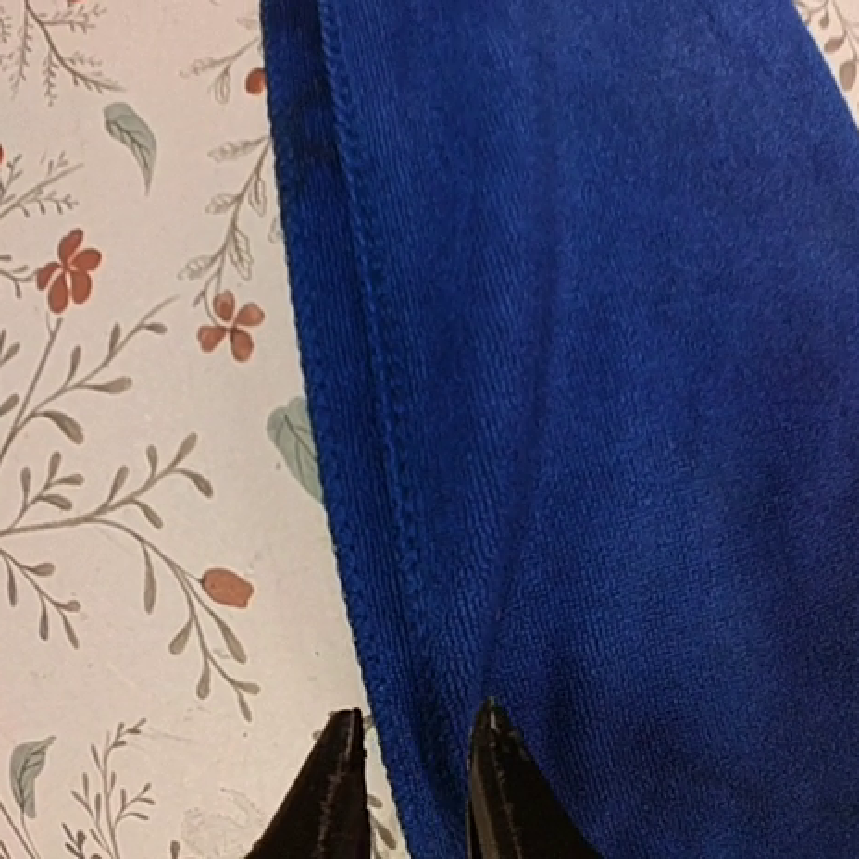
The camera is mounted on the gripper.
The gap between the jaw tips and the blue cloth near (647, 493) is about 6.2 centimeters.
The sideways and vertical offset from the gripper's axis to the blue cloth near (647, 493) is 4.5 centimeters to the right and 2.3 centimeters up.
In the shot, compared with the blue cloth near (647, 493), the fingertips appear lower.
